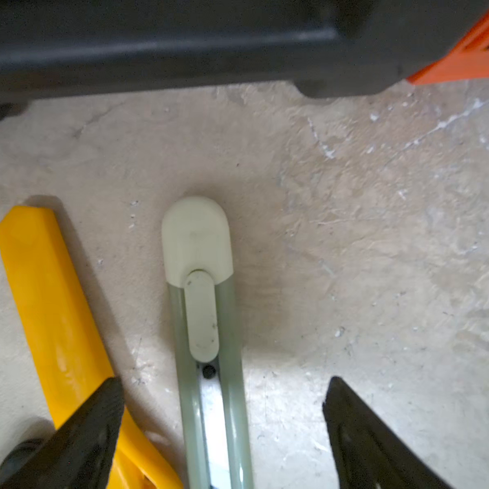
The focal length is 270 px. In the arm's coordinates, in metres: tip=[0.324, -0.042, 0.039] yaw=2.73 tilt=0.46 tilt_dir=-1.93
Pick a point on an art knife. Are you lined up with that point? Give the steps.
Art knife: at (201, 304)
Going straight down, the gripper lands at: (227, 374)
Offset right in the picture ≈ -0.009 m
Offset up in the picture ≈ 0.028 m
Picture right, in the arm's axes = (cos(yaw), sin(yaw)) = (cos(2.73), sin(2.73)) = (-0.916, 0.400)
Picture up, in the arm's axes = (-sin(yaw), cos(yaw)) = (-0.400, -0.916)
Move = offset right × picture right + offset up × picture up = -0.009 × (-0.916, 0.400) + 0.028 × (-0.400, -0.916) = (-0.003, -0.029) m
Goal = tip + move = (0.324, -0.042) + (-0.003, -0.029) = (0.321, -0.071) m
Length of the move = √((-0.003)² + (-0.029)²) = 0.029 m
Lined up (within 0.02 m)? 0.029 ≥ 0.02, so no
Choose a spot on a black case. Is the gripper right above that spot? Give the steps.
Black case: at (134, 50)
Going straight down, the gripper lands at: (227, 374)
Offset right in the picture ≈ -0.022 m
Offset up in the picture ≈ 0.095 m
Picture right, in the arm's axes = (cos(yaw), sin(yaw)) = (cos(2.73), sin(2.73)) = (-0.916, 0.400)
Picture up, in the arm's axes = (-sin(yaw), cos(yaw)) = (-0.400, -0.916)
Move = offset right × picture right + offset up × picture up = -0.022 × (-0.916, 0.400) + 0.095 × (-0.400, -0.916) = (-0.018, -0.096) m
Goal = tip + move = (0.324, -0.042) + (-0.018, -0.096) = (0.306, -0.138) m
Length of the move = √((-0.018)² + (-0.096)²) = 0.098 m
Lined up (within 0.02 m)? 0.098 ≥ 0.02, so no
